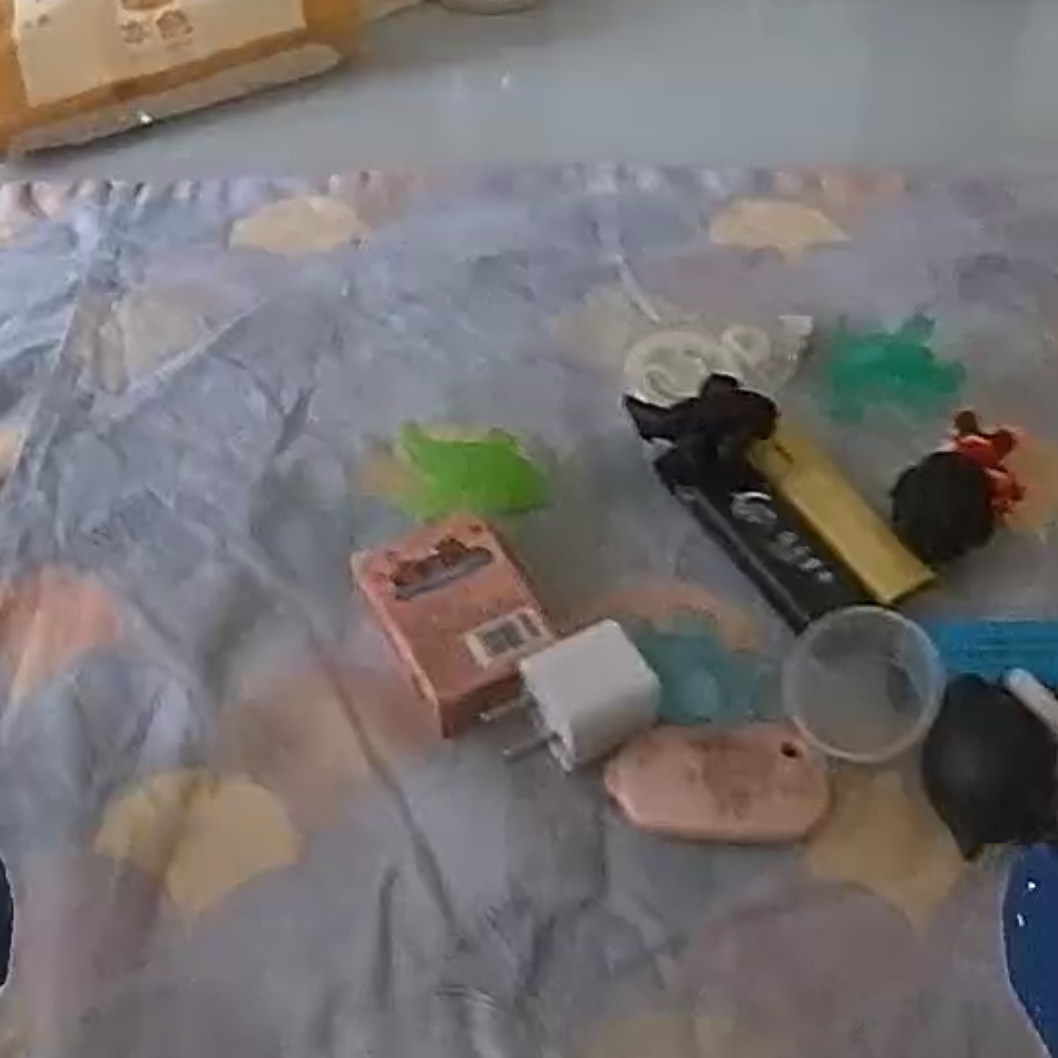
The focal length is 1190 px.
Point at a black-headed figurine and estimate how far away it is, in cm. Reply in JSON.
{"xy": [995, 781], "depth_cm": 28.0}
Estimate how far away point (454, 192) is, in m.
0.48
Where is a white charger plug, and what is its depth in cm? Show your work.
Pixel: (584, 704)
Opposite edges: (534, 722), (650, 664)
Size in the image = √((650 - 534)² + (722 - 664)²) = 130 px
Real size ≈ 3.4 cm
Depth = focal length · real size / size in the image = 1190 · 3.4 / 130 = 31.1 cm
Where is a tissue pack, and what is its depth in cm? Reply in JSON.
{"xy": [152, 12], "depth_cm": 49.8}
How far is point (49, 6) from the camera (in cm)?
48.5
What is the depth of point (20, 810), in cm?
30.9
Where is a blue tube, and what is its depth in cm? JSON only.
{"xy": [1035, 653], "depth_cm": 32.0}
